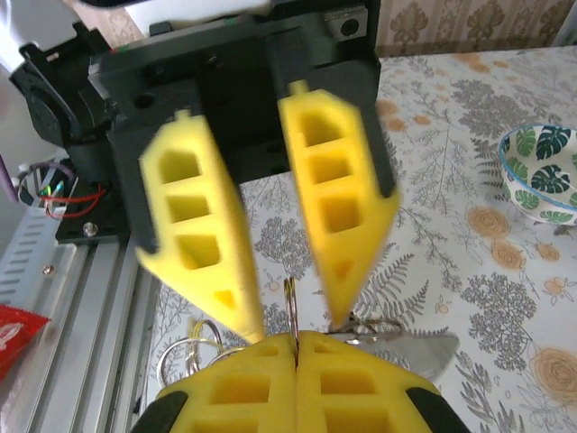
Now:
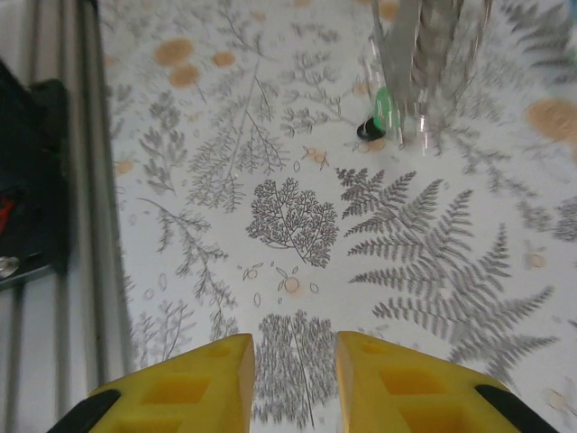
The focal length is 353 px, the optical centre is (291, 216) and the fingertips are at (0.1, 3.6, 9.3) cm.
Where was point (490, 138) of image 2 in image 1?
[437, 224]
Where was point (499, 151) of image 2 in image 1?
[440, 233]
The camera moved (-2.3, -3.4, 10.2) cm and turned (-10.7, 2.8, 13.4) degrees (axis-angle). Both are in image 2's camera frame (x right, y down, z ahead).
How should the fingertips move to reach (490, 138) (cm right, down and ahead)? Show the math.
Match in image 1: (437, 224)
Lens distortion: small
Corrected for the turn = (437, 224) rotated by (10.7, -2.8, -13.4) degrees = (410, 126)
Disparity in x = 410 - 490 = -80 px
Pixels from centre = 410 - 291 = 119 px
Depth = (focal length * move right - pixels from centre * move ahead) / disparity = (353 * (-2.3) - 119 * 10.2) / (-80) = (-811.9 - 1213.8) / (-80) = -2025.7 / (-80) = 25.3 cm
Right of the camera ≈ 14.5 cm
Down from the camera ≈ -5.6 cm
Offset = (right, down, depth) - fingertips = (14.5, -5.6, 25.3) - (0.1, 3.6, 9.3) = (14.4, -9.2, 16.0) cm
Between the fingers? no
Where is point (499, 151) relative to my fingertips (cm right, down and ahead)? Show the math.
Match in image 1: (440, 233)
Lens distortion: small
Corrected for the turn = (440, 233) rotated by (10.7, -2.8, -13.4) degrees = (415, 134)
Disparity in x = 415 - 499 = -84 px
Pixels from centre = 415 - 291 = 124 px
Depth = (focal length * move right - pixels from centre * move ahead) / disparity = (353 * (-2.3) - 124 * 10.2) / (-84) = (-811.9 - 1264.8) / (-84) = -2076.7 / (-84) = 24.7 cm
Right of the camera ≈ 14.8 cm
Down from the camera ≈ -4.6 cm
Offset = (right, down, depth) - fingertips = (14.8, -4.6, 24.7) - (0.1, 3.6, 9.3) = (14.7, -8.2, 15.4) cm
Between the fingers? no
